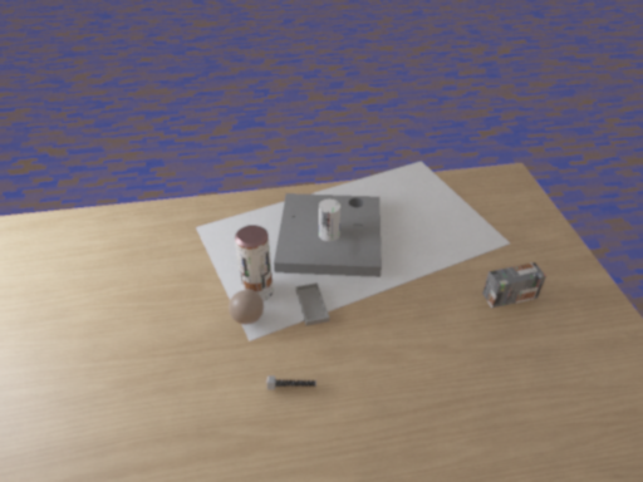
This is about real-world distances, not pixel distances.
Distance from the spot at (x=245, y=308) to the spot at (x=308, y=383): 15.3 cm
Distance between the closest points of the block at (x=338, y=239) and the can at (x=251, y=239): 2.5 cm
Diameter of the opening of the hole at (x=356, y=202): 3.2 cm
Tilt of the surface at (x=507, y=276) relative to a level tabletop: 2°
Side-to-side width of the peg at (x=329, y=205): 3.8 cm
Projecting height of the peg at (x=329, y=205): 6.7 cm
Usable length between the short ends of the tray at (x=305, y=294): 7.5 cm
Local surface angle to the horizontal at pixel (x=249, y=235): 0°
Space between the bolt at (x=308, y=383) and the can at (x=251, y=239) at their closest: 15.1 cm
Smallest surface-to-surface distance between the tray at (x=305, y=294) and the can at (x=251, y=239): 3.7 cm
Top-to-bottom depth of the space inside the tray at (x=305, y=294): 0.8 cm
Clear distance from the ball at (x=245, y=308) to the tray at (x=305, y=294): 6.2 cm
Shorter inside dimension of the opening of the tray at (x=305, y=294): 3.4 cm
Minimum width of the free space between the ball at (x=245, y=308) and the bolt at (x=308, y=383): 9.7 cm
